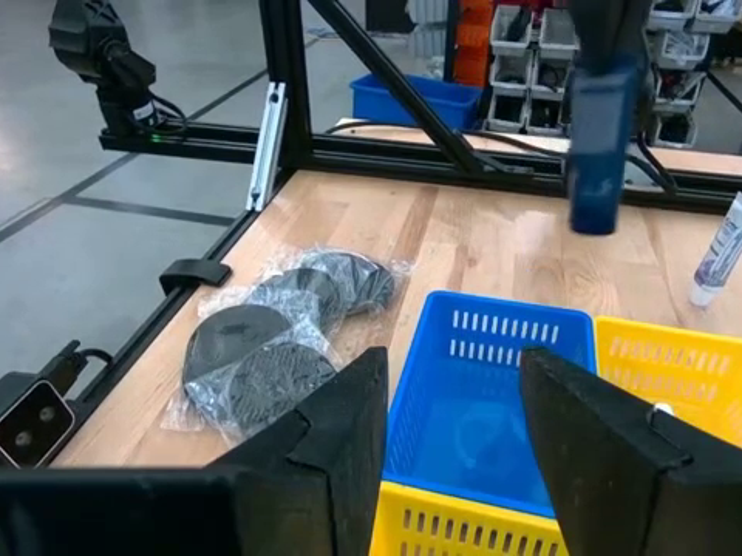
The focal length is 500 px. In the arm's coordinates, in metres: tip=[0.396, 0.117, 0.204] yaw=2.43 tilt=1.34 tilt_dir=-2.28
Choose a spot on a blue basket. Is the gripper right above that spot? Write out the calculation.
Blue basket: pixel (458, 437)
Going straight down, the gripper lands: below the image
Offset right in the image ~ 0.023 m
Offset up in the image ~ 0.135 m
Image right, in the arm's axes = (cos(yaw), sin(yaw)) = (cos(2.43), sin(2.43)) = (-0.757, 0.653)
Image up, in the arm's axes = (-sin(yaw), cos(yaw)) = (-0.653, -0.757)
Move = offset right * image right + offset up * image up = 0.023 * (-0.757, 0.653) + 0.135 * (-0.653, -0.757) = (-0.106, -0.087) m
Target = tip + move = (0.396, 0.117) + (-0.106, -0.087) = (0.290, 0.030) m
Distance to move = sqrt((-0.106)**2 + (-0.087)**2) = 0.137 m
Lined up (within 0.02 m)? 0.137 >= 0.02, so no
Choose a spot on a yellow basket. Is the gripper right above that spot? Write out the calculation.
Yellow basket: pixel (708, 372)
Going straight down, the gripper lands: below the image
Offset right in the image ~ 0.193 m
Offset up in the image ~ 0.164 m
Image right, in the arm's axes = (cos(yaw), sin(yaw)) = (cos(2.43), sin(2.43)) = (-0.757, 0.653)
Image up, in the arm's axes = (-sin(yaw), cos(yaw)) = (-0.653, -0.757)
Move = offset right * image right + offset up * image up = 0.193 * (-0.757, 0.653) + 0.164 * (-0.653, -0.757) = (-0.253, 0.002) m
Target = tip + move = (0.396, 0.117) + (-0.253, 0.002) = (0.143, 0.119) m
Distance to move = sqrt((-0.253)**2 + 0.002**2) = 0.253 m
Lined up (within 0.02 m)? 0.253 >= 0.02, so no
